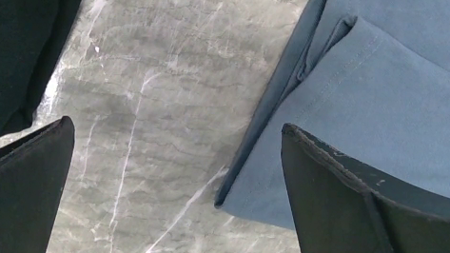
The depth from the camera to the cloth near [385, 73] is 22 centimeters.
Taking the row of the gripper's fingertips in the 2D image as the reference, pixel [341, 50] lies above it.
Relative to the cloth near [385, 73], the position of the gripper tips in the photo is lower.
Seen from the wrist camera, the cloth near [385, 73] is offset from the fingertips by 12 centimeters right.
